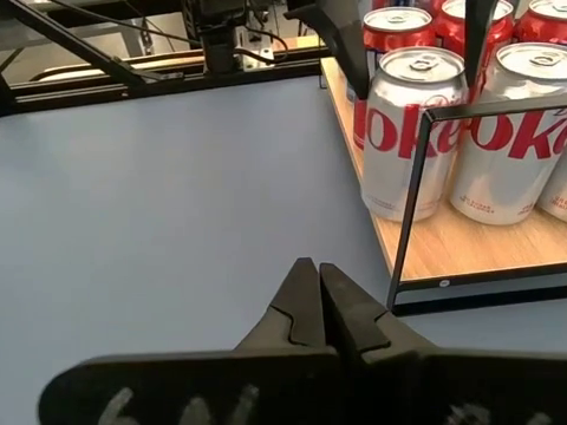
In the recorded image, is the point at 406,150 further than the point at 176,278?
No

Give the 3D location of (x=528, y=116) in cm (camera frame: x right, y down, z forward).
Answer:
(15.1, -5.9, 23.4)

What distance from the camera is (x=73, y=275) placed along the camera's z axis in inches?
14.12

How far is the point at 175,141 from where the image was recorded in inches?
20.35

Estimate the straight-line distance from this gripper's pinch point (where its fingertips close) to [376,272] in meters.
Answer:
0.235

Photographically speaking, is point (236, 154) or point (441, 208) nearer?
point (441, 208)

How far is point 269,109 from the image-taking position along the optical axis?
55.7cm

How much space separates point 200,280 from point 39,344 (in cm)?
13.7

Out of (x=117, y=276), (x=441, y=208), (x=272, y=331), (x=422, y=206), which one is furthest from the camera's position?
(x=117, y=276)

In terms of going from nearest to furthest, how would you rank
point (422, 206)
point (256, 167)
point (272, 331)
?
point (272, 331) < point (422, 206) < point (256, 167)

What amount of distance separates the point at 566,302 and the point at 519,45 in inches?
7.93

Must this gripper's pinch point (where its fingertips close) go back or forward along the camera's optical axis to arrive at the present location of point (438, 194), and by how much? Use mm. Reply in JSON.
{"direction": "forward", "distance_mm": 164}

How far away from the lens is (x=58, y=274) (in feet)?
1.183

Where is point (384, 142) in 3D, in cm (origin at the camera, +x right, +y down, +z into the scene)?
(6.7, -4.7, 25.6)

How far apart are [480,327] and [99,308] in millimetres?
312

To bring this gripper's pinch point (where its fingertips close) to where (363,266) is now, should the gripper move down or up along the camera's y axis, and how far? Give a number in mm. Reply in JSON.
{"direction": "down", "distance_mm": 29}

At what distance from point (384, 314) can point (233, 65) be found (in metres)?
0.620

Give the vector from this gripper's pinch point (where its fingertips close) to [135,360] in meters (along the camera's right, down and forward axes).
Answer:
(-0.024, -0.005, -0.074)

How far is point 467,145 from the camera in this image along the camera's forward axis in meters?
0.278

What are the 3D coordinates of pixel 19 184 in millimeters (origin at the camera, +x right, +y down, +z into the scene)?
(-332, -35, 474)

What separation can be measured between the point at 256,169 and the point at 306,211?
0.096 metres

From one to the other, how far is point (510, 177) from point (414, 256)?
0.087m

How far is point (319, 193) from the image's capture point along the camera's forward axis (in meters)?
0.415

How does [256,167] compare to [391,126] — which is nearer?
[391,126]

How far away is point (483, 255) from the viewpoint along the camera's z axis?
0.931 feet

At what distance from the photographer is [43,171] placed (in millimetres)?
491

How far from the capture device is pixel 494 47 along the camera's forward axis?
1.010 feet
